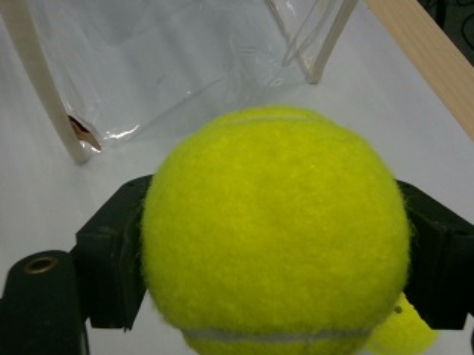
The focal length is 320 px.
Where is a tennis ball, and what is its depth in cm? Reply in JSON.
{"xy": [276, 231], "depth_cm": 6.0}
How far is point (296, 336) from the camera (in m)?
0.060
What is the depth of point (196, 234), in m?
0.061
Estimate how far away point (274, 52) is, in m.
0.319
